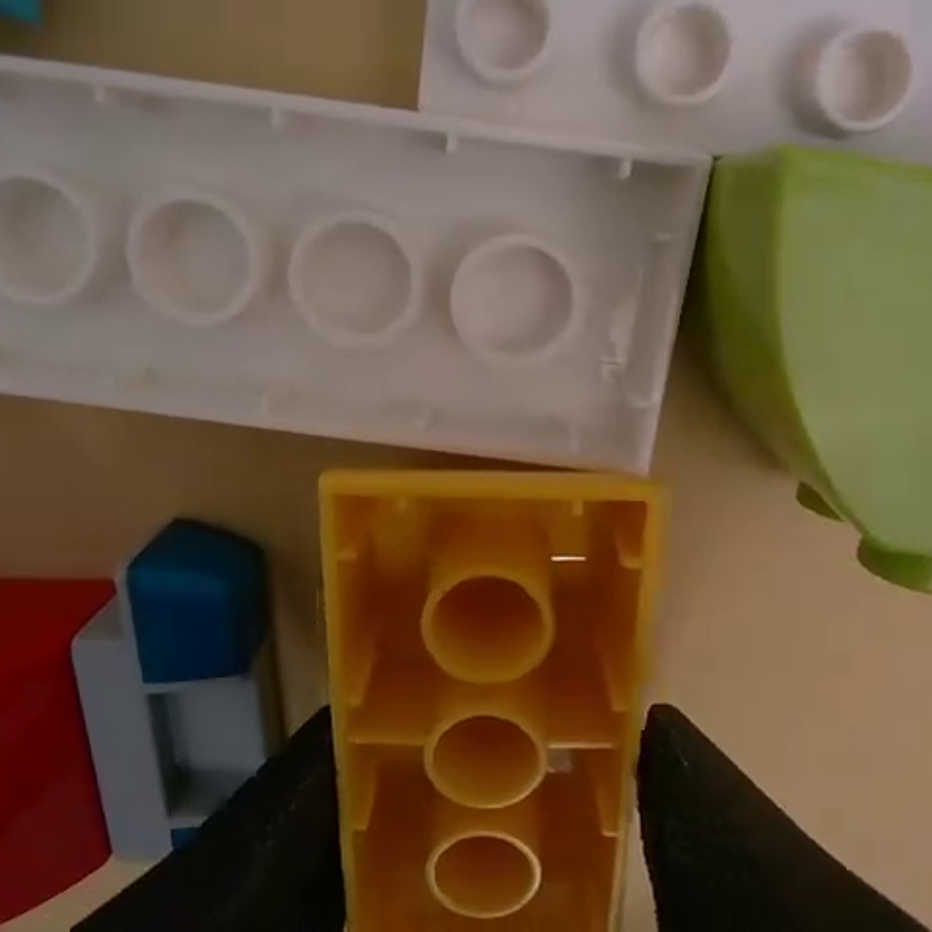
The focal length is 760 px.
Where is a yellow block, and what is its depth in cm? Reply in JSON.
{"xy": [488, 721], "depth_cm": 8.7}
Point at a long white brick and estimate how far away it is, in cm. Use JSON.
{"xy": [263, 371], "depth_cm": 8.1}
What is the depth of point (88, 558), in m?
0.10
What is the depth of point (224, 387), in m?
0.08
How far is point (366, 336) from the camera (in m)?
0.08
